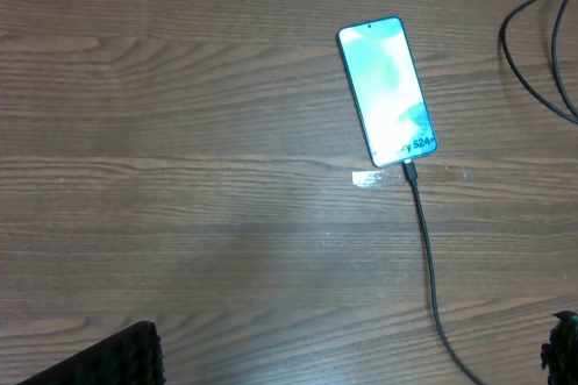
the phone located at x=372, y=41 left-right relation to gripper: Right
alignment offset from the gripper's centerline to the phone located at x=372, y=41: 3.1 cm right / 5.6 cm up
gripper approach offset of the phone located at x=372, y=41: 38.2 cm
